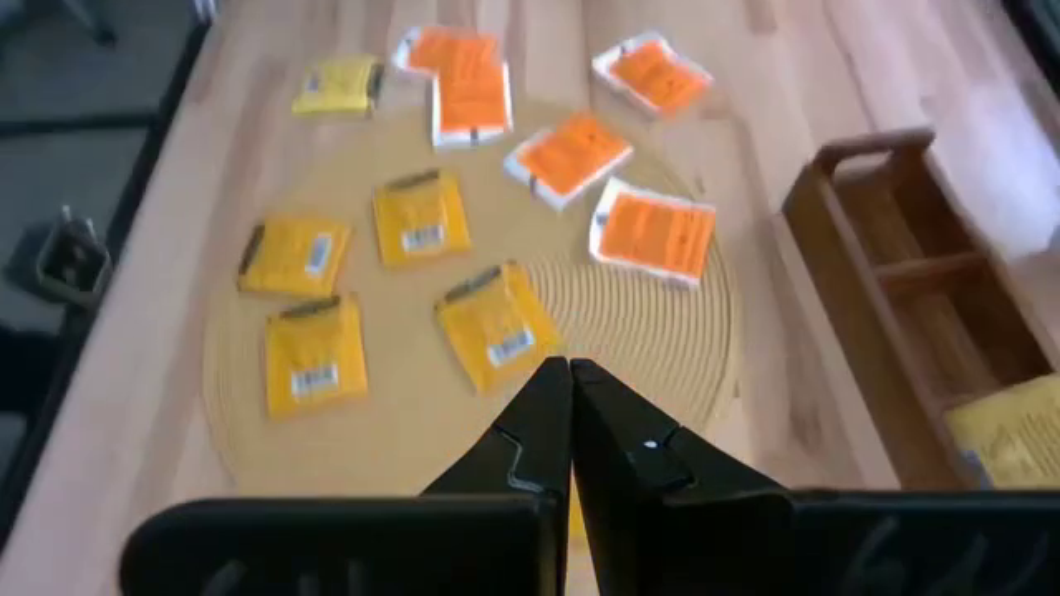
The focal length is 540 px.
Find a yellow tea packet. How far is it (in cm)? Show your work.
Pixel: (421, 222)
Endpoints: (377, 227), (463, 206)
Apparent span = sqrt((463 - 377)^2 + (227 - 206)^2) = 89 px
True span ≈ 6.5 cm
Depth = focal length * true span / apparent span = 540 * 6.5 / 89 = 39.4 cm
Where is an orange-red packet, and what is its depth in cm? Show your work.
Pixel: (653, 229)
Endpoints: (593, 215), (706, 248)
Apparent span = sqrt((706 - 593)^2 + (248 - 215)^2) = 118 px
True span ≈ 8.1 cm
Depth = focal length * true span / apparent span = 540 * 8.1 / 118 = 37.1 cm
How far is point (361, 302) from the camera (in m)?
0.38
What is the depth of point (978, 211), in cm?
36.7
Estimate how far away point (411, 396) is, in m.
0.34
